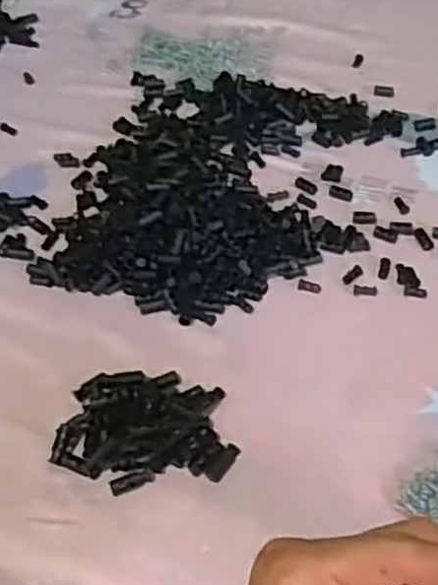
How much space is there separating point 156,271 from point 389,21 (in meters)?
0.41

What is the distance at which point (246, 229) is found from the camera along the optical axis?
575 millimetres

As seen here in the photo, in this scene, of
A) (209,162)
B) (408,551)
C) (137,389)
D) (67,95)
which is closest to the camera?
(408,551)

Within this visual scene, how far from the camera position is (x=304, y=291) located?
54.5 centimetres

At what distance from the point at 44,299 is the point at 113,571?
0.21 meters

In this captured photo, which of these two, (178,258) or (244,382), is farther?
(178,258)

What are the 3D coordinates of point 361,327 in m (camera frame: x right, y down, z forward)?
(0.099, 0.024, 0.518)

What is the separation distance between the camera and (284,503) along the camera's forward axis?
0.44 m

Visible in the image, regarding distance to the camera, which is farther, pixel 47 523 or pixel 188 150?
pixel 188 150

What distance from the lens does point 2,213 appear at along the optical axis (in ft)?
2.07

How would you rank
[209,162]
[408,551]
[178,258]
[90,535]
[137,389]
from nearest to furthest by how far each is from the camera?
[408,551] < [90,535] < [137,389] < [178,258] < [209,162]

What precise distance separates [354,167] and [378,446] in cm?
27.1

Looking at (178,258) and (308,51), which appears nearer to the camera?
(178,258)

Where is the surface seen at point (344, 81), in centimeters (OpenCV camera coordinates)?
(11.9, -20.1, 71.7)

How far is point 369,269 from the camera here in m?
0.55

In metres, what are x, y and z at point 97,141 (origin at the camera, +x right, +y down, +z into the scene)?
(-0.108, -0.136, 0.698)

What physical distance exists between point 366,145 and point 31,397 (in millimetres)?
350

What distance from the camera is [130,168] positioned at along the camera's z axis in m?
0.64

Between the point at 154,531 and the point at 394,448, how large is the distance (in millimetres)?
149

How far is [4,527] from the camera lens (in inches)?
17.63

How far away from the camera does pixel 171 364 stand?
1.672 feet

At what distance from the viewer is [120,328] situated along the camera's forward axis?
21.17 inches

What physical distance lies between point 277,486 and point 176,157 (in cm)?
30.4
